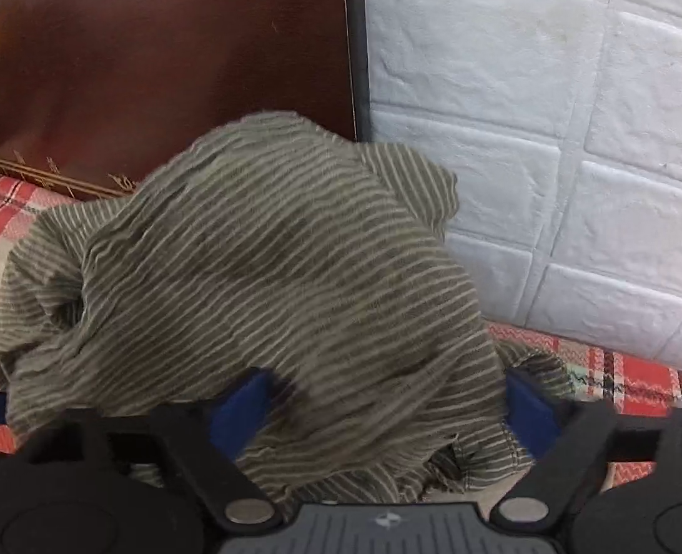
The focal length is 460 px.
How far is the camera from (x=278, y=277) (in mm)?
152

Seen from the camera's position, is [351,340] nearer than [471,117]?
Yes

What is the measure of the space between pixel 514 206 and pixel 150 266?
0.160 metres

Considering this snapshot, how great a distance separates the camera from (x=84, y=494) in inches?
2.24

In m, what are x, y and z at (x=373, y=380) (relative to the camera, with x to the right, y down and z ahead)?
(0.009, 0.030, 0.139)

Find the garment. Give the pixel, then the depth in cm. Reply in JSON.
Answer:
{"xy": [264, 283], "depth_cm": 15.4}

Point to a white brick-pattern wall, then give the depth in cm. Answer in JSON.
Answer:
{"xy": [626, 108], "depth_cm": 15.2}

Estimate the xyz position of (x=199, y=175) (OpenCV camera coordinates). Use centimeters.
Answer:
(-4.9, -3.4, 15.7)

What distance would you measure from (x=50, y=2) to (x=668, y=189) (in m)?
0.341

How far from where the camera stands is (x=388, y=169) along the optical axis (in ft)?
0.546

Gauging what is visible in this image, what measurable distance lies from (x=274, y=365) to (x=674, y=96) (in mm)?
173

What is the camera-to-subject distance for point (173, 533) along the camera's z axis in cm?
5.2

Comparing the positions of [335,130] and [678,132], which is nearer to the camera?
[678,132]

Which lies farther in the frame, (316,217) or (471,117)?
(471,117)

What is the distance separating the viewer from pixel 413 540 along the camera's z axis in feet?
0.172

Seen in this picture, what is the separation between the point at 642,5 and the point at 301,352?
0.538ft

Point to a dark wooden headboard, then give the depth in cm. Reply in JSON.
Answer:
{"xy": [127, 15], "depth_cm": 19.8}

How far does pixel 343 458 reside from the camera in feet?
0.475

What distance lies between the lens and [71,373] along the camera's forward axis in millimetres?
169

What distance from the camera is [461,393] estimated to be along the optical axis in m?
0.135
